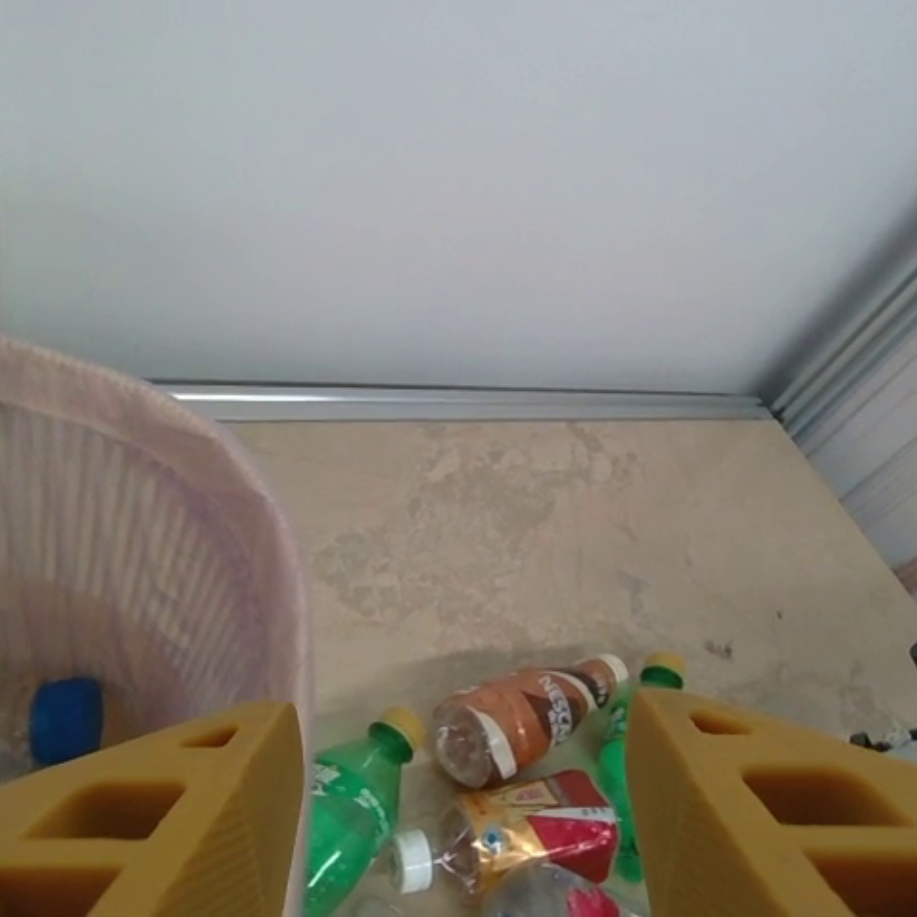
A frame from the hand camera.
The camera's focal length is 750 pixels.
The label is where the bin at pixel (50, 522) needs to go. Does it have to move closer to the camera or farther from the camera? Farther.
Assuming the bin at pixel (50, 522) does not move, does the gripper need to slide leftward to line up with it? Write 1 for yes and 0 for no. 1
In the camera view, which horizontal direction from the gripper is the label in? Right.
Which direction on screen, down or up, brings the bin at pixel (50, 522) to the label? Down.
